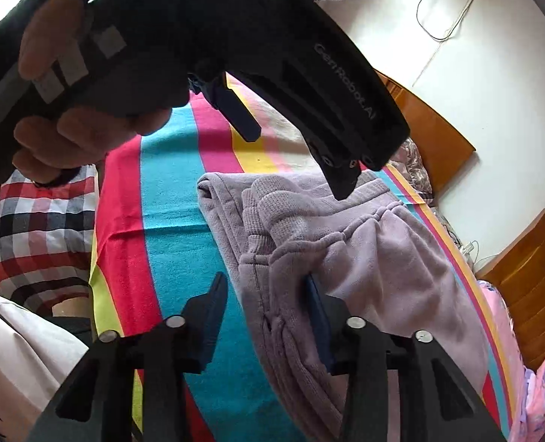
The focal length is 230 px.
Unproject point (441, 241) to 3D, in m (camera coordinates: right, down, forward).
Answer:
(0.336, 0.039, 0.370)

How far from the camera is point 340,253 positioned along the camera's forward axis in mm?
130

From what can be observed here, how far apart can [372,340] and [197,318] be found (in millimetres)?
63

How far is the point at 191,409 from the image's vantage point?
8.7 cm

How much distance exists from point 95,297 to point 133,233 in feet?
0.26

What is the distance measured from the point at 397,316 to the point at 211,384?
0.12 meters

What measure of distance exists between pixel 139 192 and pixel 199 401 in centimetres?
15.7

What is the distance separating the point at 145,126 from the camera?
0.09 metres

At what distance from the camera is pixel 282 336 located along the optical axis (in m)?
0.10

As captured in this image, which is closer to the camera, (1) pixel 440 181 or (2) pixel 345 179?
(2) pixel 345 179

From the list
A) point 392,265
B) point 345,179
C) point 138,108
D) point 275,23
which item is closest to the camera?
point 275,23

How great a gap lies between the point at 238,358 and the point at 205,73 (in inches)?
5.77

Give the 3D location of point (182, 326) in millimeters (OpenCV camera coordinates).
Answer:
(-32, 37, 71)

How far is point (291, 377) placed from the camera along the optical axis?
3.62 inches

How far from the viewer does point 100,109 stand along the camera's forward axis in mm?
64

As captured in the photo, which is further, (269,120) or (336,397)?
(269,120)

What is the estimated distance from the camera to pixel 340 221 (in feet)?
0.50

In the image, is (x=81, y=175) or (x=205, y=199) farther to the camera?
(x=81, y=175)

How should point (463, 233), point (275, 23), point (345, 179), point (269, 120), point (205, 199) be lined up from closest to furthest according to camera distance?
1. point (275, 23)
2. point (345, 179)
3. point (205, 199)
4. point (269, 120)
5. point (463, 233)

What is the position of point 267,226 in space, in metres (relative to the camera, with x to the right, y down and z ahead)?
(-0.003, 0.003, 0.130)

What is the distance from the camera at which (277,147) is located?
29.3 centimetres

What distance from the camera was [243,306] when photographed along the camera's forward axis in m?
0.12

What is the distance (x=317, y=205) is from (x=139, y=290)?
127 mm
